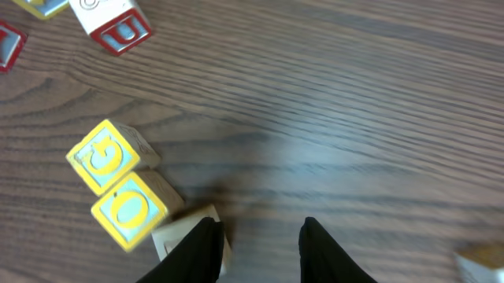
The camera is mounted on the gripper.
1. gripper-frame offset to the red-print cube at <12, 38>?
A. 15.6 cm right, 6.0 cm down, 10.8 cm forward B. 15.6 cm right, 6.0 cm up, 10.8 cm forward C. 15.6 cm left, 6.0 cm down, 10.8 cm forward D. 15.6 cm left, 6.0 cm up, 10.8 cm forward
D
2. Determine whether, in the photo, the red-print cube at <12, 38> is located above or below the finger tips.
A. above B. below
A
